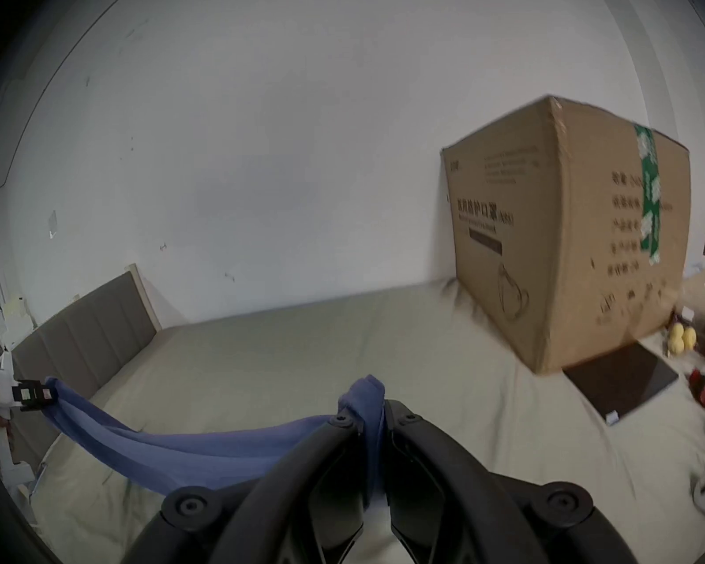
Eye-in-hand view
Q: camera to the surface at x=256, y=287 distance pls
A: 1.017 metres
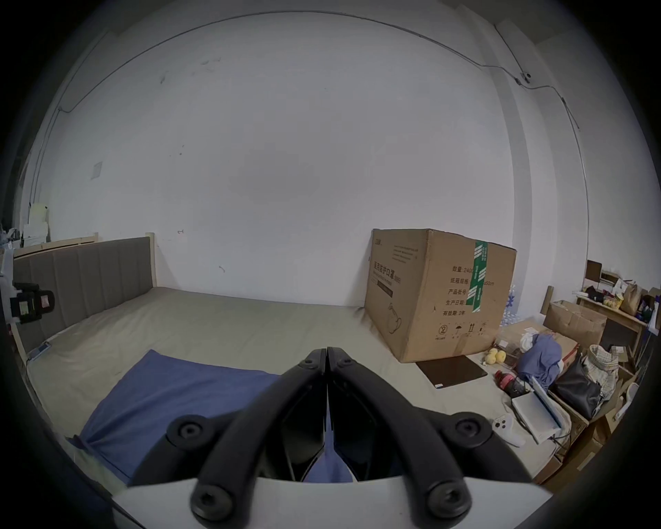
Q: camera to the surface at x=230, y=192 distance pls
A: 1.045 metres
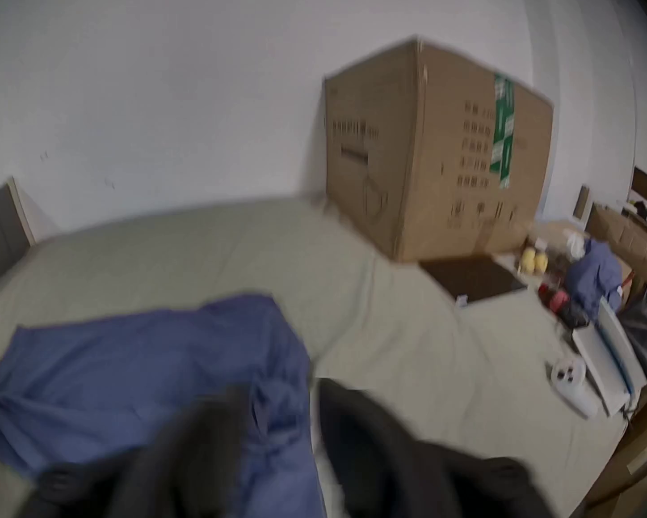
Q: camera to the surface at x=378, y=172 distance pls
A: 0.580 metres
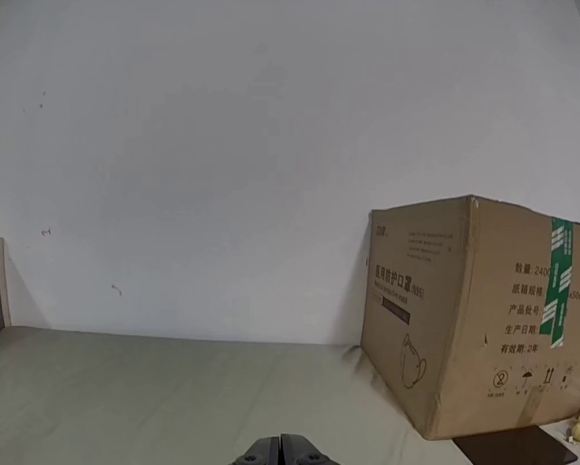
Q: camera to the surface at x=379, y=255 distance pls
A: 1.021 metres
